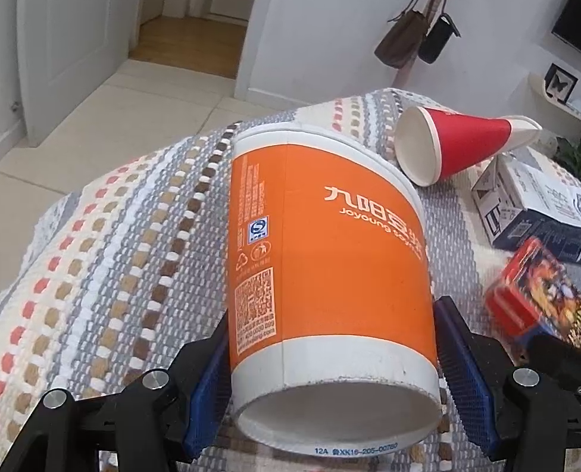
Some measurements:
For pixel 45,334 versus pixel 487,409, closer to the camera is pixel 487,409.
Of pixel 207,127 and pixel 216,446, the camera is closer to pixel 216,446.
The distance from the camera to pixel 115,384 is 119 mm.
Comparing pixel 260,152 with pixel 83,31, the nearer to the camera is pixel 260,152.
